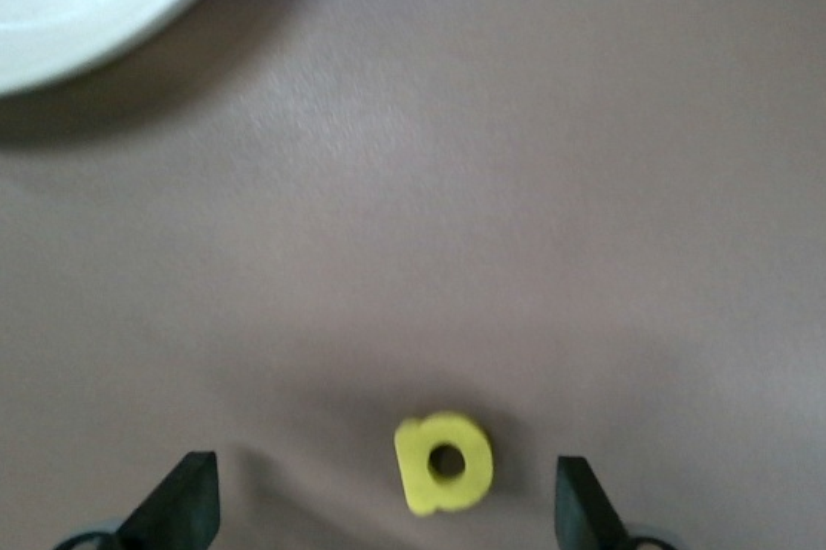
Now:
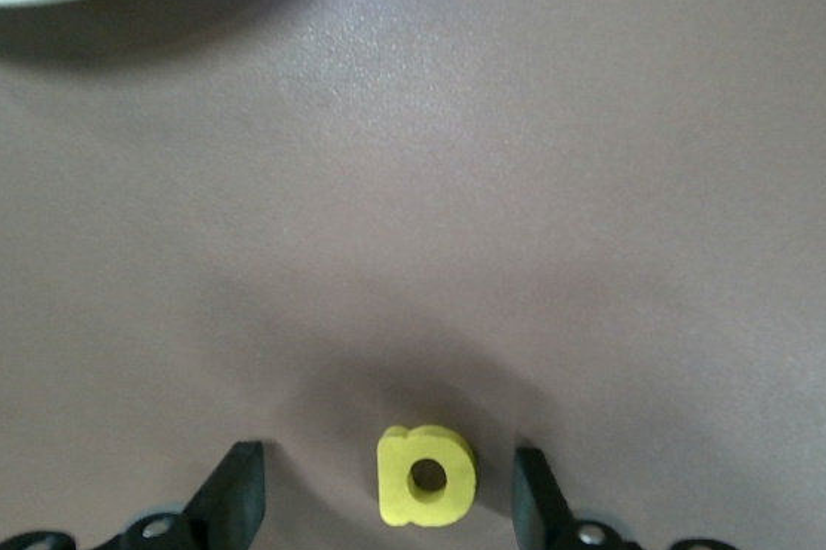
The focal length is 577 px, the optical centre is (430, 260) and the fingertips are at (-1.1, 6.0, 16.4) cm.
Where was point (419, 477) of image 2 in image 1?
[438, 463]
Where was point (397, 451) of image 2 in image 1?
[414, 439]
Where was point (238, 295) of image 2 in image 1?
[238, 327]
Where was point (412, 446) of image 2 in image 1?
[427, 432]
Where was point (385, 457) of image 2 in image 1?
[403, 446]
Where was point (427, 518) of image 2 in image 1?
[451, 501]
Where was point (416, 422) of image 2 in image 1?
[429, 411]
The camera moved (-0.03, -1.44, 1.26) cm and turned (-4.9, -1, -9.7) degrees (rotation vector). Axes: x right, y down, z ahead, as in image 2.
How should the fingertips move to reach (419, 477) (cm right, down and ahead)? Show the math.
Same point in image 1: (438, 463)
Lens distortion: small
With the camera's turn undone = (438, 463) rotated by (4.9, 1, 9.7) degrees = (418, 409)
Disparity in y = 409 - 477 = -68 px
Pixels from centre = 409 - 260 = 149 px
Depth = (focal length * move down - pixels from centre * move ahead) / disparity = (577 * (-1.44) - 149 * 1.26) / (-68) = (-830.88 - 187.74) / (-68) = -1018.62 / (-68) = 15.0 cm
Right of the camera = (x - centre x) * depth / focal length = (419 - 430) * 15.0 / 577 = -0.3 cm
Down from the camera = (y - centre y) * depth / focal length = (477 - 260) * 15.0 / 577 = 5.6 cm
From the fingertips = (right, down, depth) - fingertips = (-0.3, 5.6, 15.0) - (-1.1, 6.0, 16.4) = (0.8, -0.4, -1.4) cm
Between the fingers? yes
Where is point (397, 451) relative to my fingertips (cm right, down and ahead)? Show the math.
Same point in image 1: (414, 439)
Lens distortion: small
With the camera's turn undone = (414, 439) rotated by (4.9, 1, 9.7) degrees = (399, 382)
Disparity in y = 382 - 451 = -69 px
Pixels from centre = 382 - 260 = 122 px
Depth = (focal length * move down - pixels from centre * move ahead) / disparity = (577 * (-1.44) - 122 * 1.26) / (-69) = (-830.88 - 153.72) / (-69) = -984.6 / (-69) = 14.3 cm
Right of the camera = (x - centre x) * depth / focal length = (397 - 430) * 14.3 / 577 = -0.8 cm
Down from the camera = (y - centre y) * depth / focal length = (451 - 260) * 14.3 / 577 = 4.7 cm
From the fingertips = (right, down, depth) - fingertips = (-0.8, 4.7, 14.3) - (-1.1, 6.0, 16.4) = (0.3, -1.3, -2.1) cm
Between the fingers? maybe
